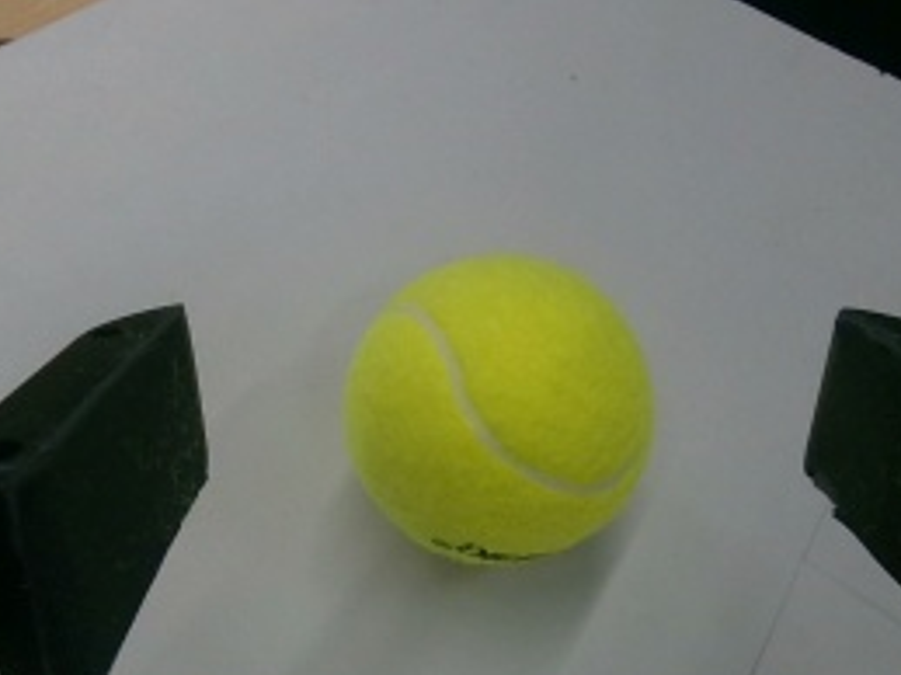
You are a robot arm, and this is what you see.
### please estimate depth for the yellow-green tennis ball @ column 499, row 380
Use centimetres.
About 13.4 centimetres from the camera.

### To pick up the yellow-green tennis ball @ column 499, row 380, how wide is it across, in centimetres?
Maybe 6.1 centimetres.

